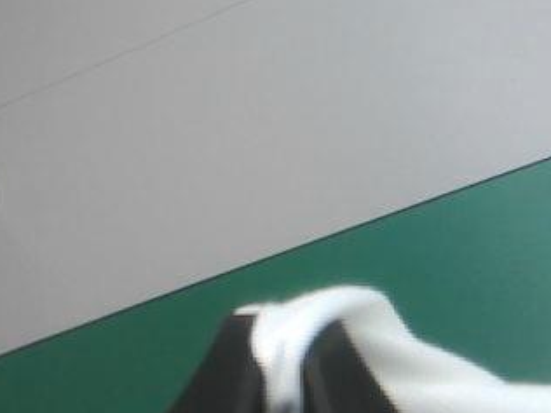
What distance separates the point at (9,361) from the camera? Report lengths in millimetres. A rough figure will do. 564
What distance separates the point at (417,288) from the camera? Report lengths in millimetres. A rough figure will do. 466
What distance separates the point at (431,305) from the camera? Report lengths in millimetres. A rough figure will do. 455
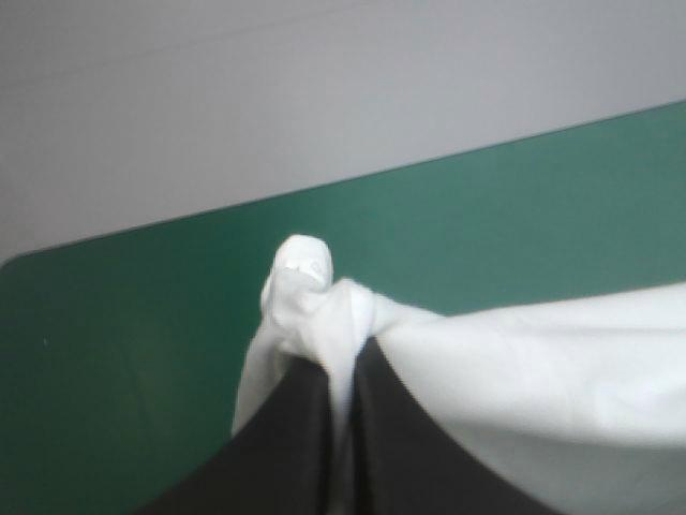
What distance separates the point at (185,428) from the camera? Report lengths in millimetres. A rough figure will do. 487
What distance separates the point at (513,300) from the camera? Report lengths in millimetres. A rough figure will do. 520
What distance separates the point at (480,167) from the camera? Report lengths in millimetres. A rough figure will do. 626
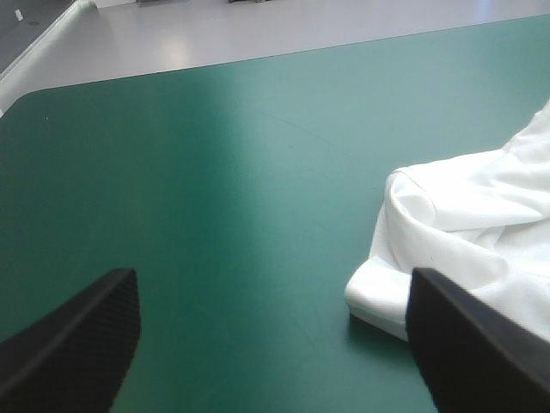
What distance separates the point at (470,245) from the camera? Report lengths in millimetres. A rough figure will do. 257
What distance separates the point at (454,312) from the camera? Report lengths in millimetres. A rough figure will do. 93
What distance separates the point at (117,261) from the camera? Report lengths in millimetres. A rough figure will do. 334
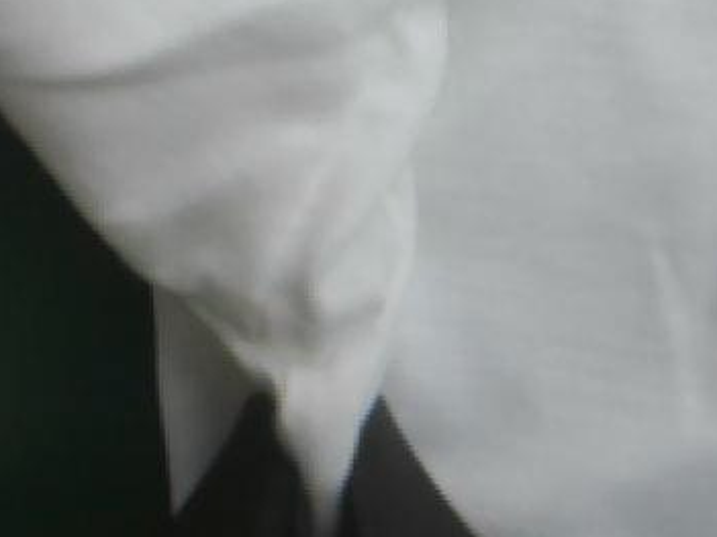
What distance separates the point at (703,397) from the camera? Report lengths in millimetres. A rough figure will do. 132
What distance separates the point at (329,274) from the camera? Report lengths in millimetres. A rough figure will do. 120
What distance separates the point at (5,207) from the camera? Report lengths in millimetres. A rough figure will do. 124
